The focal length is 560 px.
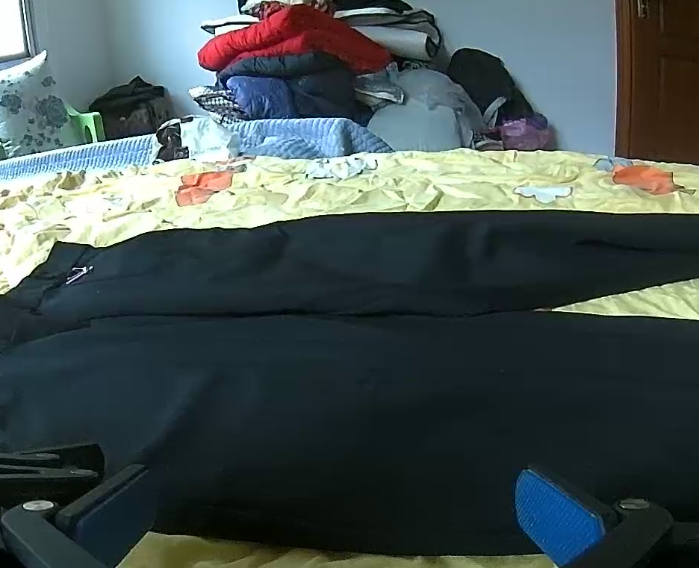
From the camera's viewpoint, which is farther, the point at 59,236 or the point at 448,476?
the point at 59,236

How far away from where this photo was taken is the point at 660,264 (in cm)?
38.9

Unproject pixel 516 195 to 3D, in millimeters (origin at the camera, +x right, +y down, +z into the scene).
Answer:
(176, -96, 572)

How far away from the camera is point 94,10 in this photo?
264.4cm

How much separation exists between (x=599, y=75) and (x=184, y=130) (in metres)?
1.906

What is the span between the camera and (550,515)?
109 millimetres

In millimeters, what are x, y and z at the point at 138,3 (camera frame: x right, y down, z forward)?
(-1128, -1561, 2637)

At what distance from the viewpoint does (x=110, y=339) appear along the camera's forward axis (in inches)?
13.72

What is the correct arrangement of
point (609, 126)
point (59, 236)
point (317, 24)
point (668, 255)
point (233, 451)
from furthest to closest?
point (609, 126), point (317, 24), point (59, 236), point (668, 255), point (233, 451)

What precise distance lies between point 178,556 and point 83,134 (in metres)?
2.485

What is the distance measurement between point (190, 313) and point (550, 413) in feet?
0.812

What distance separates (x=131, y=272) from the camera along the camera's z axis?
455 mm

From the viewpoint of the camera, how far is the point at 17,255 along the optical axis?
1.821 feet

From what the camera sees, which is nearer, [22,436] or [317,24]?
[22,436]

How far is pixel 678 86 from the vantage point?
2.033 meters

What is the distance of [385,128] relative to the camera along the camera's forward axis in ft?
6.522

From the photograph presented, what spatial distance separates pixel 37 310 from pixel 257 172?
42.0cm

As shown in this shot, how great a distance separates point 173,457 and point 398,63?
2.136 meters

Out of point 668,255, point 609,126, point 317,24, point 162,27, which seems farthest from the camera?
point 162,27

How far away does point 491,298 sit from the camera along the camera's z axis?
0.367 metres

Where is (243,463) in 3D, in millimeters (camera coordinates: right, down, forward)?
(-47, 79, 237)

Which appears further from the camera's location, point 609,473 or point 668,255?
point 668,255

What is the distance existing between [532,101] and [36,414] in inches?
95.92
